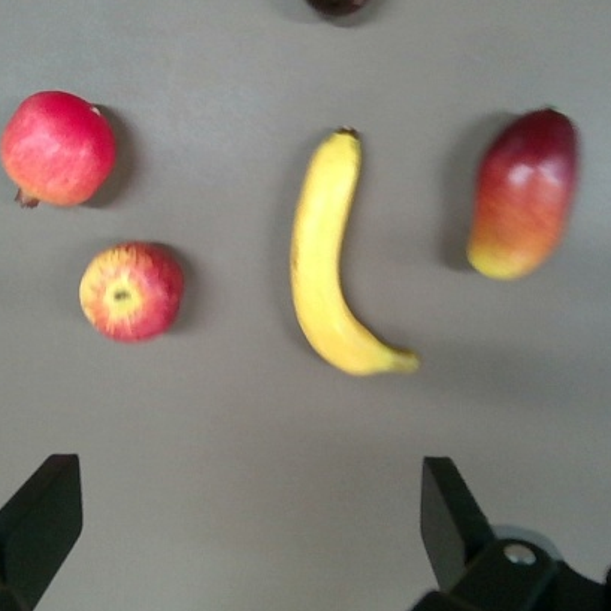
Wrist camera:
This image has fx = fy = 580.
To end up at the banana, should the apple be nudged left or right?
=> Right
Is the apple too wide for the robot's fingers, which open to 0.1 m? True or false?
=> False
